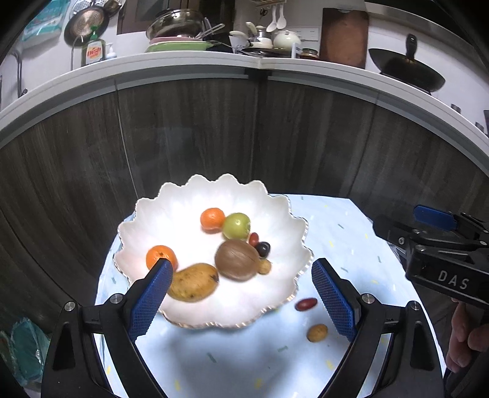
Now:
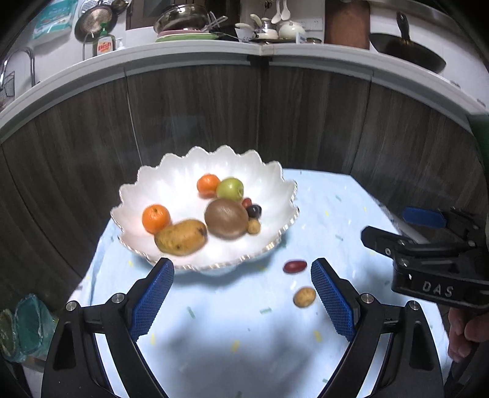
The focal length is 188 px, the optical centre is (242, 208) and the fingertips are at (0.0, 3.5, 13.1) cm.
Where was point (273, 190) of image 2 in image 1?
[282, 225]
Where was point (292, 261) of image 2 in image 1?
[304, 299]
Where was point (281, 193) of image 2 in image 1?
[290, 230]
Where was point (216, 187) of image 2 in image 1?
[222, 224]
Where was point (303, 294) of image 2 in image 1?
[317, 332]
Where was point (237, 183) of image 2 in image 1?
[245, 219]
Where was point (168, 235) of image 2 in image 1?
[180, 284]
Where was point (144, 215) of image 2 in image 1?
[148, 257]
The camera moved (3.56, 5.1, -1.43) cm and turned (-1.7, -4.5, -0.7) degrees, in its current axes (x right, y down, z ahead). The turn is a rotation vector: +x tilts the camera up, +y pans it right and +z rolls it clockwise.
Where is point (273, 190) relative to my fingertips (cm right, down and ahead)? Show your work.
Same point in image 1: (282, 225)
Lens distortion: small
Without the rotation = (282, 225) rotated by (1.7, 4.5, 0.7) degrees = (297, 220)
Shift in y = 220 - 190 = 30 px
Pixels from centre = 220 - 208 = 12 px
Depth = (focal length × move down - pixels from centre × move ahead) / shift = (188 × 5.1 - 12 × (-1.43)) / 30 = (958.8 - (-17.16)) / 30 = 975.96 / 30 = 32.5 cm
Right of the camera ≈ 5.6 cm
Down from the camera ≈ -3.0 cm
Offset = (right, down, depth) - fingertips = (5.6, -3.0, 32.5) - (0.0, 3.5, 13.1) = (5.6, -6.5, 19.4) cm
If I closed now, would that point be between the fingertips? no
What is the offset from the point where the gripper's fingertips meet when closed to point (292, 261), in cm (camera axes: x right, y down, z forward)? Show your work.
Same point in image 1: (304, 299)
Lens distortion: too large to triangulate
Estimated depth ≈ 24.2 cm
Right of the camera ≈ 6.8 cm
Down from the camera ≈ 7.2 cm
Offset = (right, down, depth) - fingertips = (6.8, 7.2, 24.2) - (0.0, 3.5, 13.1) = (6.8, 3.7, 11.1) cm
If I closed now, would that point be between the fingertips? no
